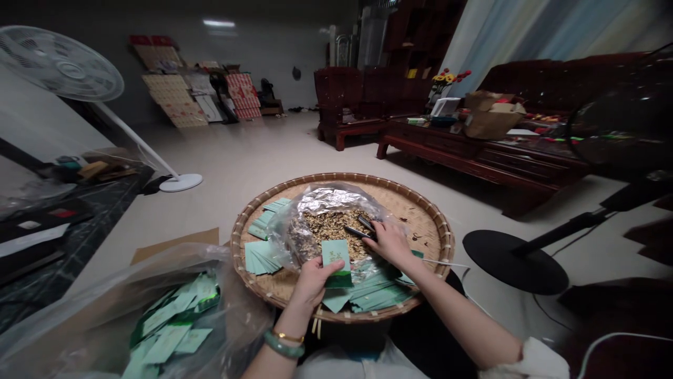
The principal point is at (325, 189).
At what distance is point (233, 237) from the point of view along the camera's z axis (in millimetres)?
502

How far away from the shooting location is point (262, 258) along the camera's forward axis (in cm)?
48.6

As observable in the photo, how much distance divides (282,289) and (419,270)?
0.331 metres

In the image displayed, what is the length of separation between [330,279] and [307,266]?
5.9 centimetres

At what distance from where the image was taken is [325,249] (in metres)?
0.349

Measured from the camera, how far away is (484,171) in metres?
1.156

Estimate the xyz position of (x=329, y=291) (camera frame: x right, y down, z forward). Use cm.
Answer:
(0.9, 29.8, 36.0)

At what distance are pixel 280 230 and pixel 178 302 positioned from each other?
0.492 meters

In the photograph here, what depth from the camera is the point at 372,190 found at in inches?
29.74

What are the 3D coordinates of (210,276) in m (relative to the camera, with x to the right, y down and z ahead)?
(-0.430, 0.432, 0.614)

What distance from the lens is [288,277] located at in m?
0.446

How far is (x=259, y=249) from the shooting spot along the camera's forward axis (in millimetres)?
520

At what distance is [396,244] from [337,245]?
129 millimetres

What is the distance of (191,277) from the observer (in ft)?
2.206

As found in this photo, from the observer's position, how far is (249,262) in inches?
18.70

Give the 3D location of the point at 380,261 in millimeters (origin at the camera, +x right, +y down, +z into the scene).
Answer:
(138, 238, 407)

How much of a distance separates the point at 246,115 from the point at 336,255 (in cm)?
530.7

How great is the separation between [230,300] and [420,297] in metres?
0.488
